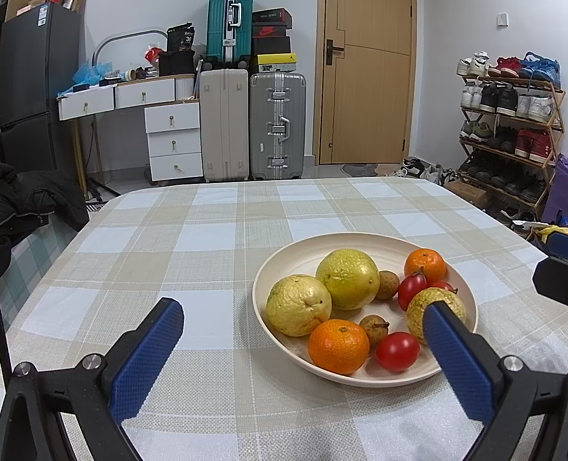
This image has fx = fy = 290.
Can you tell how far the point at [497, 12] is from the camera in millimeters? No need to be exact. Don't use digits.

one thousand two hundred seventy millimetres

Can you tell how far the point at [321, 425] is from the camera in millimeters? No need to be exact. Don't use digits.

one hundred seventy-seven millimetres

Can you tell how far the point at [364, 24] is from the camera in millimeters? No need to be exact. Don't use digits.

two thousand eighty-five millimetres

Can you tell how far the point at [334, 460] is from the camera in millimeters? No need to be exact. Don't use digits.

one hundred forty-nine millimetres

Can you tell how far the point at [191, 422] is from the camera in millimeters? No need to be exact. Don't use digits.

one hundred seventy-five millimetres

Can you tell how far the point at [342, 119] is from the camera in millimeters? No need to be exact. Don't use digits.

two thousand four hundred ninety-four millimetres

